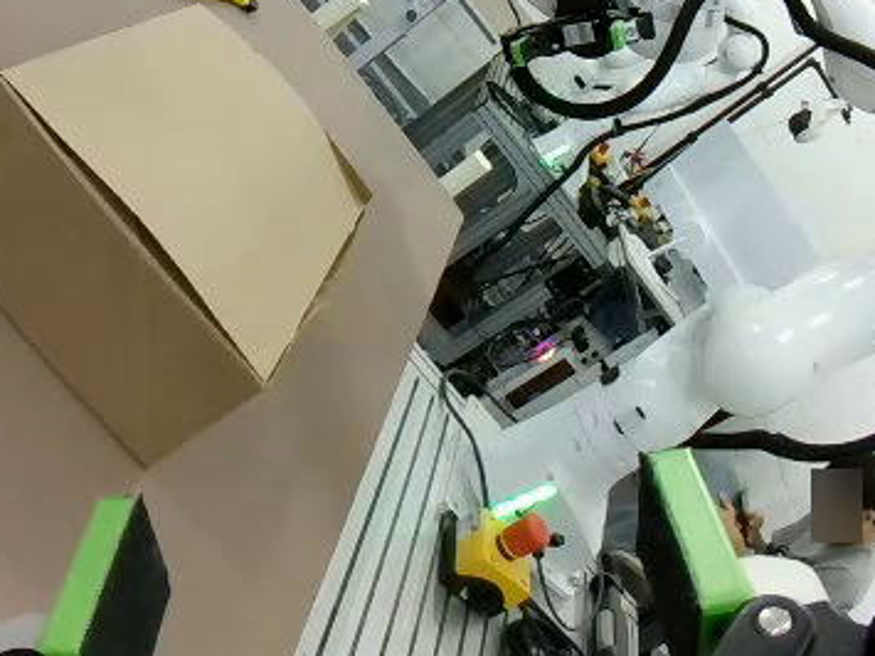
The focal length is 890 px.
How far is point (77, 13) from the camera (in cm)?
60.2
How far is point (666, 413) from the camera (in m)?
0.883
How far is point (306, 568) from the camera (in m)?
0.472
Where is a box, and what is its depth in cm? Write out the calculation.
Pixel: (146, 198)
Edge pixels: (27, 65), (284, 351)
Size in pixels = √((284 − 27)² + (351 − 65)²) = 385 px
True size ≈ 17.7 cm
Depth = focal length × true size / size in pixels = 890 × 17.7 / 385 = 40.9 cm
